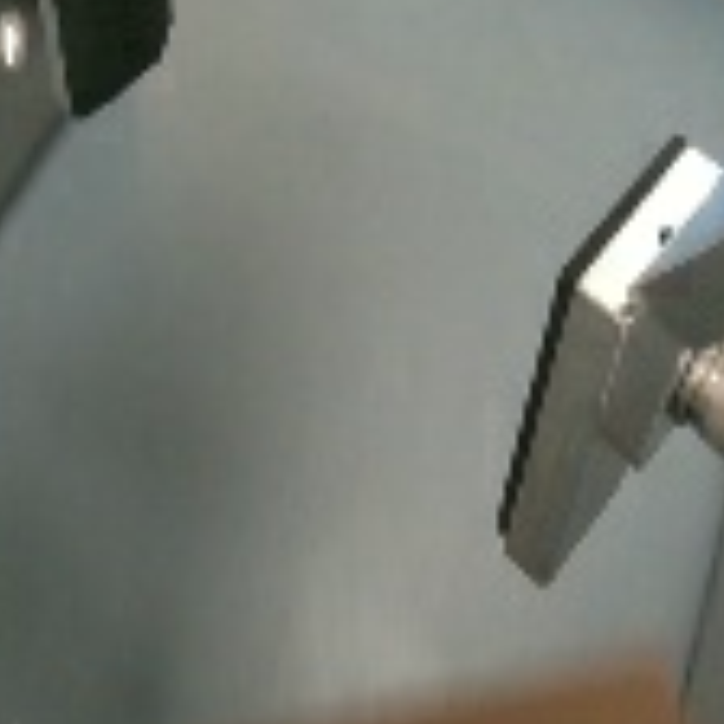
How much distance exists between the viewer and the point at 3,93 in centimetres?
29.9

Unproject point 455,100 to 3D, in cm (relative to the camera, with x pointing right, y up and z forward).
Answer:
(2.9, 6.3, 33.5)

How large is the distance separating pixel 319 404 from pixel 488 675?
2.75 inches

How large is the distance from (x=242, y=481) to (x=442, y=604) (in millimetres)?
56

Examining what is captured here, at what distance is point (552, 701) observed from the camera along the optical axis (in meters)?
0.19

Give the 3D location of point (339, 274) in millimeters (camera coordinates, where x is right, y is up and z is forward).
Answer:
(-7, 19, 294)

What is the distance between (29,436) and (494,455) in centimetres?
12.2

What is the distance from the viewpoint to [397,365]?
0.924ft

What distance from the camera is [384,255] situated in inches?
11.79

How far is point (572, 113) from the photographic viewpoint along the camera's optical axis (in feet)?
1.11

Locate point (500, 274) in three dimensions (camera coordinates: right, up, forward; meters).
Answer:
(0.040, 0.019, 0.302)

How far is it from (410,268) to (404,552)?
2.82 inches

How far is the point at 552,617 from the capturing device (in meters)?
0.25

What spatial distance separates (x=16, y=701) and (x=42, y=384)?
0.222 ft

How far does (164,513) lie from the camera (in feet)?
0.82

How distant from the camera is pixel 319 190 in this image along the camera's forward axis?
30.8 cm

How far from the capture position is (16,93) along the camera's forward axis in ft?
0.98

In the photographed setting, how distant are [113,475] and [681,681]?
5.73 inches
